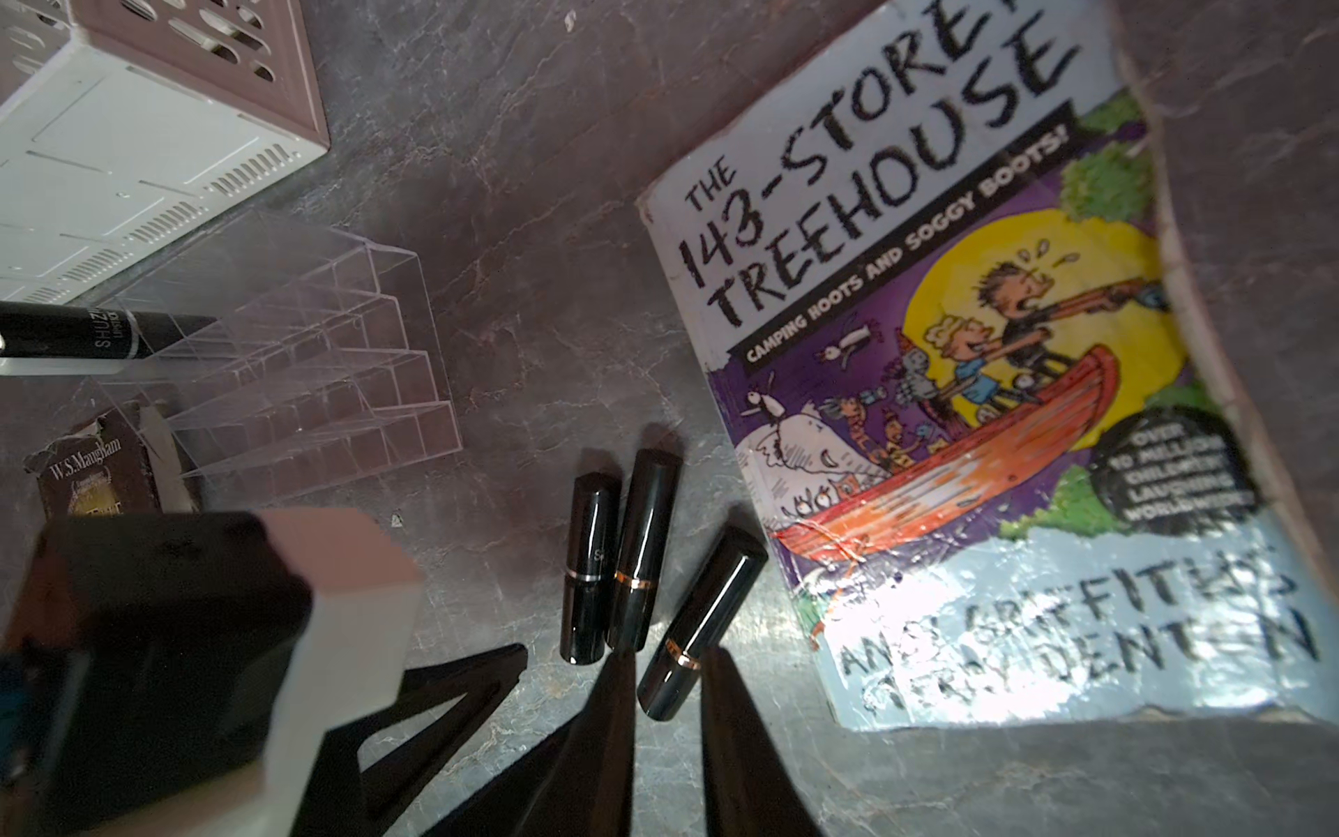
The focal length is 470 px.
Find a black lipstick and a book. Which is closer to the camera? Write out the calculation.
Black lipstick: pixel (727, 577), depth: about 17.9 cm
Book: pixel (1034, 538), depth: about 13.4 cm
Comparison: 13.4 < 17.9
Closer to the camera: book
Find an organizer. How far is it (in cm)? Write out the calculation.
Position in the image: (300, 396)
Edge pixels: (226, 224), (303, 493)
Span in pixels = sqrt((303 - 226)^2 + (493 - 224)^2) = 280 px
True span: about 15.5 cm
Depth = focal length * true span / span in pixels = 470 * 15.5 / 280 = 26.0 cm
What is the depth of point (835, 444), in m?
0.16
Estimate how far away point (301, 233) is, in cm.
25.8
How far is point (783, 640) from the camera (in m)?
0.19
